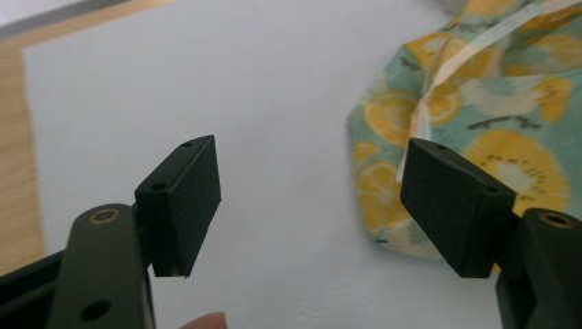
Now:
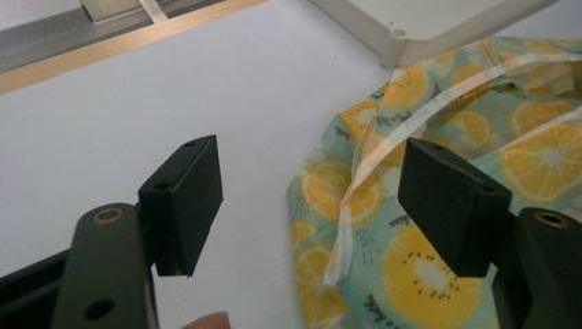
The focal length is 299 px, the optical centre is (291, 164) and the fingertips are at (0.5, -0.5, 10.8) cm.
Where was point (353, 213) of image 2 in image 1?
[431, 113]
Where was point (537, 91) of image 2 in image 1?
out of view
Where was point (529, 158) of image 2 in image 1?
out of view
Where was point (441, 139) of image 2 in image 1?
[521, 64]
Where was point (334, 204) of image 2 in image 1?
[396, 132]
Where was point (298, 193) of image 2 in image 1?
[360, 119]
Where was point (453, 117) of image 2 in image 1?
[538, 41]
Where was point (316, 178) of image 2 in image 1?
[378, 109]
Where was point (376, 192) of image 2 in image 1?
[453, 100]
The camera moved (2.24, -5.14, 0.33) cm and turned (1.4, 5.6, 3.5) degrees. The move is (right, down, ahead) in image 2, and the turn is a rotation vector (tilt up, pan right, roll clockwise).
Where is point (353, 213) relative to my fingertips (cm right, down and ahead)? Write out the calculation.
In image 1: (431, 113)
Lens distortion: small
Without the rotation = (431, 113) rotated by (-1.4, -5.6, -3.5) degrees = (393, 115)
Parallax in y = 115 - 213 = -98 px
Pixels from centre = 115 - 164 = -49 px
Depth = (focal length * move down - pixels from centre * move ahead) / parallax = (299 * (-5.14) - (-49) * 0.33) / (-98) = (-1536.86 - (-16.17)) / (-98) = -1520.69 / (-98) = 15.5 cm
Right of the camera = (x - centre x) * depth / focal length = (353 - 291) * 15.5 / 299 = 3.2 cm
Down from the camera = (y - centre y) * depth / focal length = (213 - 164) * 15.5 / 299 = 2.5 cm
Offset = (right, down, depth) - fingertips = (3.2, 2.5, 15.5) - (0.5, -0.5, 10.8) = (2.7, 3.0, 4.7) cm
Between the fingers? no
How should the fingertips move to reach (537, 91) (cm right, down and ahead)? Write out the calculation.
In image 1: out of view, so can't triangulate
Estimated depth: about 23.7 cm
Right of the camera: about 19.7 cm
Down from the camera: about -5.9 cm
Offset = (right, down, depth) - fingertips = (19.7, -5.9, 23.7) - (0.5, -0.5, 10.8) = (19.2, -5.4, 12.9) cm
Between the fingers? no
